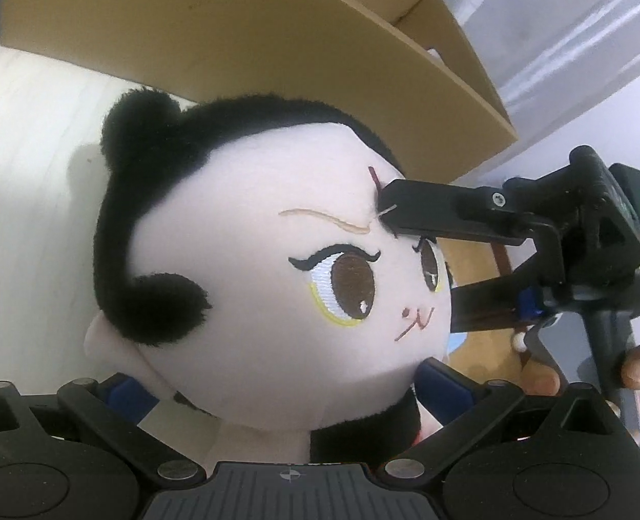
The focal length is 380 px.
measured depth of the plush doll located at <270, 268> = 0.107 m
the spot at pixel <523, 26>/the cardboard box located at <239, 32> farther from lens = The spot at pixel <523, 26>
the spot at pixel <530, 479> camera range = 0.052 m
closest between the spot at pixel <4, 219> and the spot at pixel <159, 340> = The spot at pixel <159, 340>
